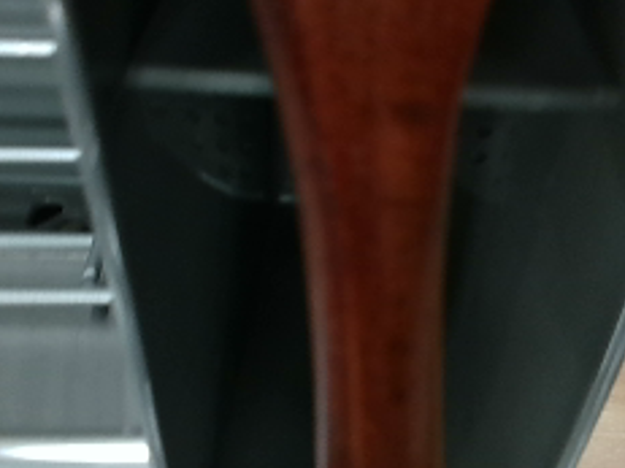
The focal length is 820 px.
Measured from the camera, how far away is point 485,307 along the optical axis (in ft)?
0.465

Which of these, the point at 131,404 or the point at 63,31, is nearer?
the point at 63,31

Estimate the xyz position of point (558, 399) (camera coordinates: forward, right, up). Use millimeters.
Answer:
(103, 30, -20)

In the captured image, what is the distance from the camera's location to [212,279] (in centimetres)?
14.3

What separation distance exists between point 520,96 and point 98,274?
0.143 metres

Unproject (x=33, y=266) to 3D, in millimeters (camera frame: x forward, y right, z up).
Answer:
(209, -70, -8)

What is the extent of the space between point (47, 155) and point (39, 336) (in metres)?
0.046

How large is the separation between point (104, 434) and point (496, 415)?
0.086 meters

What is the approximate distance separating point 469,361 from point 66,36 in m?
0.100

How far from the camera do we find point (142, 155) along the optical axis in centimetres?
9.2

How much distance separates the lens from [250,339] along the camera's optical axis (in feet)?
0.602

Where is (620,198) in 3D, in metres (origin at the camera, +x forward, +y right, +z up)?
(0.083, 0.031, 0.003)

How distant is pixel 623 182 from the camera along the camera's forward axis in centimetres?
8.2

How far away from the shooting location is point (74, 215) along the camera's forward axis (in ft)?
0.767

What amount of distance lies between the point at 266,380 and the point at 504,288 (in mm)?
66

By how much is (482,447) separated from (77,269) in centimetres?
11.6

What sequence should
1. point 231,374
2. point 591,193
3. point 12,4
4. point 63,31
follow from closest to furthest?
point 63,31, point 591,193, point 231,374, point 12,4

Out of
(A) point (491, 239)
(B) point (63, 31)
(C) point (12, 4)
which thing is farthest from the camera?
(C) point (12, 4)

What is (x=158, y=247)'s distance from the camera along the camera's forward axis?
0.103 m

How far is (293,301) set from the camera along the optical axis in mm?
192

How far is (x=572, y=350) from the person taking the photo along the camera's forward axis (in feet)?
0.320

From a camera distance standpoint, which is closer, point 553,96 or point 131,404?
point 553,96

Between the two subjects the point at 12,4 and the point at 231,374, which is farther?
the point at 12,4
